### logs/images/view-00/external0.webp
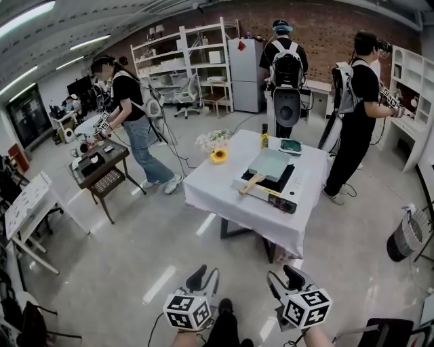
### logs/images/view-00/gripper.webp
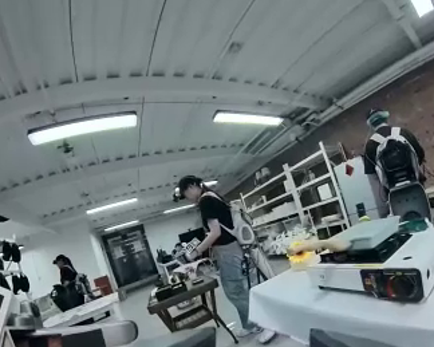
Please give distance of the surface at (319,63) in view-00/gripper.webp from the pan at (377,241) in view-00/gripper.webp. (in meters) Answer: 3.16
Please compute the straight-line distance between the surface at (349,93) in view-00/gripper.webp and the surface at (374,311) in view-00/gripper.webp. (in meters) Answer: 3.67
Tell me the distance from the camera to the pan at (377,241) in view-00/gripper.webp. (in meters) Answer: 0.37
